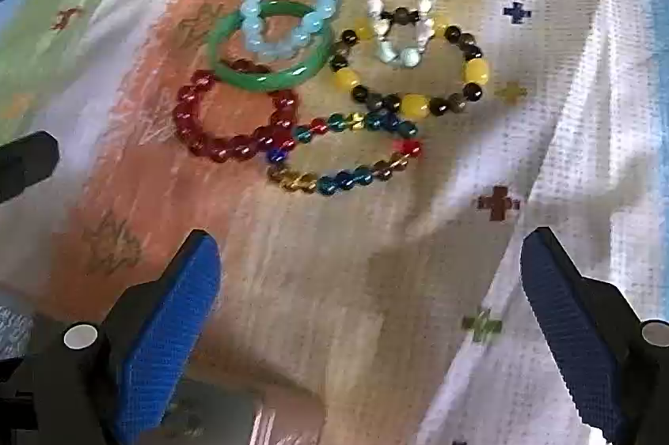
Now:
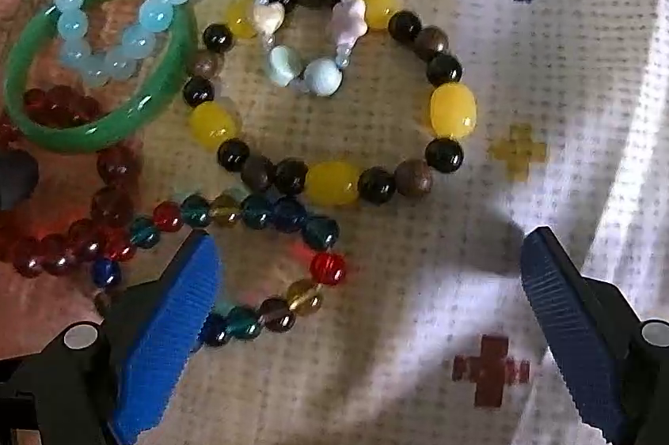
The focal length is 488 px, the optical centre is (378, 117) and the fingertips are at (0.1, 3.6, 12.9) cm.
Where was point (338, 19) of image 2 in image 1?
[418, 28]
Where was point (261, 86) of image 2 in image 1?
[374, 62]
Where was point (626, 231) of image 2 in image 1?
[573, 135]
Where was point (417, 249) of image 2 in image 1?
[458, 138]
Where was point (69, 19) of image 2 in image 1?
[251, 21]
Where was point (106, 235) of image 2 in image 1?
[279, 135]
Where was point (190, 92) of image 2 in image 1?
[334, 63]
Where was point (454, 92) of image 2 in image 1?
[478, 62]
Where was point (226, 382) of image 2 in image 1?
[347, 214]
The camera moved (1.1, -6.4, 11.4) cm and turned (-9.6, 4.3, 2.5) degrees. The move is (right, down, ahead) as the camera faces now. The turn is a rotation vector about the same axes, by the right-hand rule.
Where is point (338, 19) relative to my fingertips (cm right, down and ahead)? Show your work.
Same point in image 1: (418, 28)
Lens distortion: small
Without the rotation = (418, 28) rotated by (9.6, -4.3, -2.5) degrees = (376, -61)
Shift in y = -61 - 19 = -80 px
Pixels from centre = -61 - 117 = -178 px
Depth = (focal length · move down - pixels from centre · move ahead) / shift = (488 · (-6.4) - (-178) · 11.4) / (-80) = (-3123.2 - (-2029.2)) / (-80) = -1094 / (-80) = 13.7 cm
Right of the camera = (x - centre x) · depth / focal length = (338 - 378) · 13.7 / 488 = -1.1 cm
Down from the camera = (y - centre y) · depth / focal length = (19 - 117) · 13.7 / 488 = -2.8 cm
From the fingertips = (right, down, depth) - fingertips = (-1.1, -2.8, 13.7) - (0.1, 3.6, 12.9) = (-1.2, -6.4, 0.8) cm
Would closing now pinch that exact spot? no
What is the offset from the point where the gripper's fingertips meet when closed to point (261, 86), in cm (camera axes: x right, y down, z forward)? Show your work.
Same point in image 1: (374, 62)
Lens distortion: small
Without the rotation = (374, 62) rotated by (9.6, -4.3, -2.5) degrees = (332, -23)
Shift in y = -23 - 86 = -109 px
Pixels from centre = -23 - 117 = -140 px
Depth = (focal length · move down - pixels from centre · move ahead) / shift = (488 · (-6.4) - (-140) · 11.4) / (-109) = (-3123.2 - (-1596)) / (-109) = -1527.2 / (-109) = 14.0 cm
Right of the camera = (x - centre x) · depth / focal length = (261 - 378) · 14.0 / 488 = -3.4 cm
Down from the camera = (y - centre y) · depth / focal length = (86 - 117) · 14.0 / 488 = -0.9 cm
From the fingertips = (right, down, depth) - fingertips = (-3.4, -0.9, 14.0) - (0.1, 3.6, 12.9) = (-3.5, -4.5, 1.1) cm
Would closing now pinch that exact spot? no
